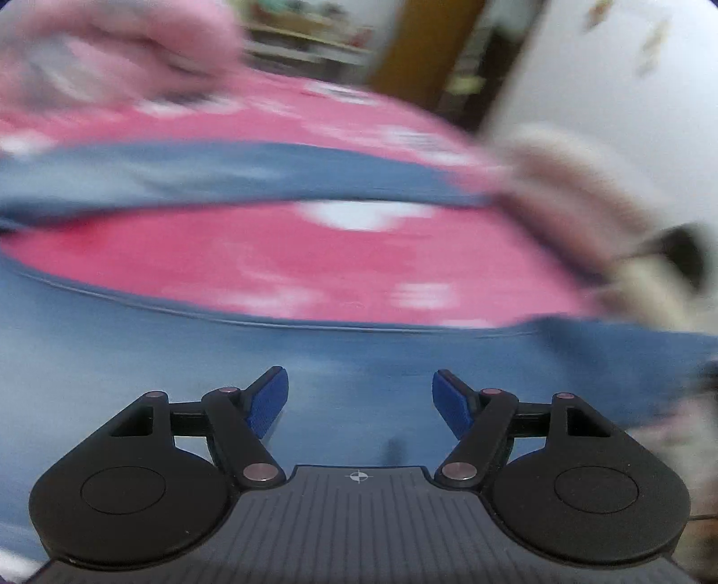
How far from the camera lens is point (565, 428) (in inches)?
2.70

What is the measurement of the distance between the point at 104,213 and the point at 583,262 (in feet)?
2.17

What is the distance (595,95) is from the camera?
1.13 metres

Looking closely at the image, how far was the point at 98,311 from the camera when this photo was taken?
0.17 metres

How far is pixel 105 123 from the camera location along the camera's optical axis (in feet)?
1.24

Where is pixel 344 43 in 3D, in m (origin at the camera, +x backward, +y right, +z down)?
(-1.653, -0.105, -1.558)

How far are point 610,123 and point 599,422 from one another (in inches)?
67.62

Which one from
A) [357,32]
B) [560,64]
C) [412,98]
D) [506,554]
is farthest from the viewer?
[412,98]

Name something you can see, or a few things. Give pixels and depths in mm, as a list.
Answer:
- blue garment (180, 360): 173 mm

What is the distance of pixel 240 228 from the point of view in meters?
0.29

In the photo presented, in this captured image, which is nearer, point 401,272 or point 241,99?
point 401,272

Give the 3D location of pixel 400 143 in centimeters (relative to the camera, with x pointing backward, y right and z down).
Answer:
(-66.1, 8.2, -32.2)

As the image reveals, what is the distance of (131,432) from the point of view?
0.07m

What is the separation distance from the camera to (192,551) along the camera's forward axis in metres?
0.04

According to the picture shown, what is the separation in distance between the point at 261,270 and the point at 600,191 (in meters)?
0.48

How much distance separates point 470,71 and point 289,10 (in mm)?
1740

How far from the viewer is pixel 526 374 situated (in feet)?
0.83

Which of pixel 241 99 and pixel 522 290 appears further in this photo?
pixel 241 99
